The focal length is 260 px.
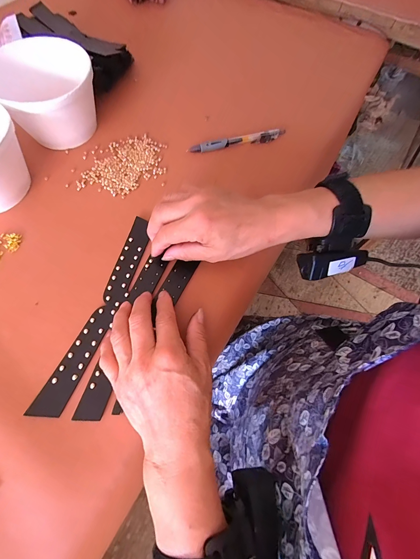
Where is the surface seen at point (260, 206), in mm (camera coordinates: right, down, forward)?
(49, -72, 255)

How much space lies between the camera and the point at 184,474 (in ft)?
0.632

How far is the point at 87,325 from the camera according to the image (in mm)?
268

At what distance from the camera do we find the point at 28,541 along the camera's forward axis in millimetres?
208

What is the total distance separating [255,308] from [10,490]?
0.920 m

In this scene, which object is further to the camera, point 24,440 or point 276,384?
point 276,384

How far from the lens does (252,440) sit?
319 millimetres

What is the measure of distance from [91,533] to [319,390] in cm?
20.7

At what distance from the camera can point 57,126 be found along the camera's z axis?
0.319 meters

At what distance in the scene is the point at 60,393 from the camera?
242mm

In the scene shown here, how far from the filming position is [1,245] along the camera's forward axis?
0.988 feet

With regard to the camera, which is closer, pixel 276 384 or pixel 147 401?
pixel 147 401

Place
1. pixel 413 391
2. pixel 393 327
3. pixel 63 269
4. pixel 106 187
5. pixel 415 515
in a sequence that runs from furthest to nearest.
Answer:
1. pixel 106 187
2. pixel 63 269
3. pixel 393 327
4. pixel 413 391
5. pixel 415 515

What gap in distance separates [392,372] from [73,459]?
26.2 cm

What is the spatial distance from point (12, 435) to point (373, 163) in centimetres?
153.9

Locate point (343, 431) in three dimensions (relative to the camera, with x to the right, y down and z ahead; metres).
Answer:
(0.099, 0.112, 0.203)

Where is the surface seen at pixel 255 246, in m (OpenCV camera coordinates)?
(0.044, -0.033, 0.256)

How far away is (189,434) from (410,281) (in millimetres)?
1197

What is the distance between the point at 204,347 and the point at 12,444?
0.181 m

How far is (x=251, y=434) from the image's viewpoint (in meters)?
0.324

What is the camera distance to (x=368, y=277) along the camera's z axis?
1088 mm

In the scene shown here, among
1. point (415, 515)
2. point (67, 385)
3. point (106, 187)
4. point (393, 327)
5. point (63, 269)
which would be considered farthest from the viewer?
point (106, 187)

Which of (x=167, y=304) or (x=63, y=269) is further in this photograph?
(x=63, y=269)
